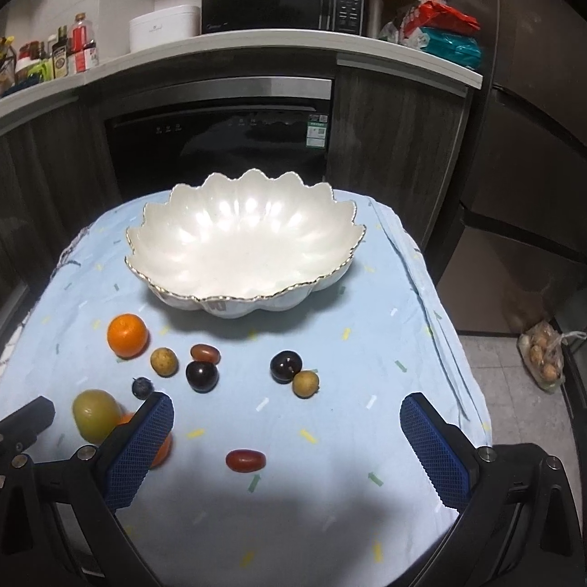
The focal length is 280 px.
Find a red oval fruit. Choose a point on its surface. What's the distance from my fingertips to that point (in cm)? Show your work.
Where the fingertips would meet: at (288, 387), depth ≈ 12.9 cm
Red oval fruit: at (205, 353), depth ≈ 24.7 cm
Ahead = object depth - fingertip depth = 24.7 - 12.9 = 11.8 cm
Right of the fingertips ≈ -7.6 cm
Down from the fingertips ≈ 0.3 cm
Distance = sqrt(ahead^2 + right^2 + down^2) = sqrt(11.8^2 + (-7.6)^2 + 0.3^2) = 14.0 cm
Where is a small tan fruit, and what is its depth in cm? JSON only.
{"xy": [164, 361], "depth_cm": 23.3}
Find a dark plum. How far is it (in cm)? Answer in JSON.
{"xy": [202, 376], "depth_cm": 22.7}
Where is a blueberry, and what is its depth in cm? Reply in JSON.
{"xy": [143, 387], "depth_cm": 22.2}
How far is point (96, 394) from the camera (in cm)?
18.3
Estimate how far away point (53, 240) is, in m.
0.474
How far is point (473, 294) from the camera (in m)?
0.716
